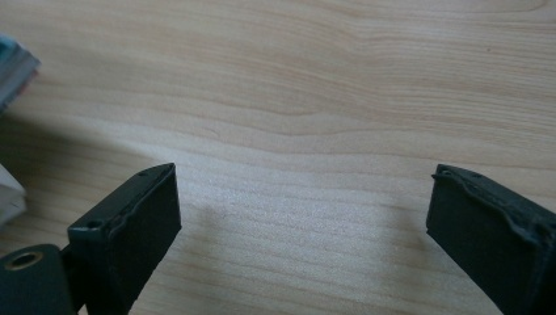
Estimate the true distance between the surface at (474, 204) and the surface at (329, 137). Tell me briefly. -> It comes to 6 centimetres.
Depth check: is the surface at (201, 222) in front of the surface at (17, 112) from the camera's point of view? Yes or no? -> Yes.
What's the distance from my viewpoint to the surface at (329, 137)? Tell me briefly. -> It's 12 centimetres away.
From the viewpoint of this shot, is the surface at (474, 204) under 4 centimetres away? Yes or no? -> No.
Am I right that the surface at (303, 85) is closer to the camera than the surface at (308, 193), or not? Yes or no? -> No.
